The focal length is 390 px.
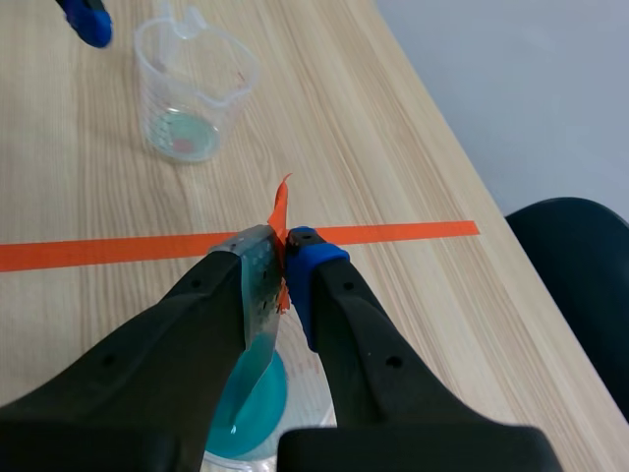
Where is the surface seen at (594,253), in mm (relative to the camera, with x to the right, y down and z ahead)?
(337, 25, 468)

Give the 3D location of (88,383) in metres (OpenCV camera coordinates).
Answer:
(-0.035, 0.022, 0.057)

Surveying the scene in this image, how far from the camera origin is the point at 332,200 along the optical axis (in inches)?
15.45

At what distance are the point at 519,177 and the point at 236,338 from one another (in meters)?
1.068

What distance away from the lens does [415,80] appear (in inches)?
23.92

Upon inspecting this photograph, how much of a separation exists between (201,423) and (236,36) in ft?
1.614

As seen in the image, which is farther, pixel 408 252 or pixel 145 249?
pixel 408 252

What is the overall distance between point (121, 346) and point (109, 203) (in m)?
0.265

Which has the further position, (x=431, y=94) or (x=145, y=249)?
(x=431, y=94)

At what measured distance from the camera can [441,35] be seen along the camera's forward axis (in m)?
0.825

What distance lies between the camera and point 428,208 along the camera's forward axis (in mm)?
447

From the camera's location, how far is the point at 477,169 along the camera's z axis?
1025 mm

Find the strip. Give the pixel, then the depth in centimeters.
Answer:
[257,309], 11.7 centimeters

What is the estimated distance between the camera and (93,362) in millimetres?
61

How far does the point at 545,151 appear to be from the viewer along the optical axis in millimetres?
933

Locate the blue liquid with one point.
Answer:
[257,392]

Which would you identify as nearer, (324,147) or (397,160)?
(324,147)

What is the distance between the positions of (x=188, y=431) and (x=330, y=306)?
3.9 cm

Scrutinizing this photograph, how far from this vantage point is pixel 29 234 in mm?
257

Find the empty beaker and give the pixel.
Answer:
(192, 88)
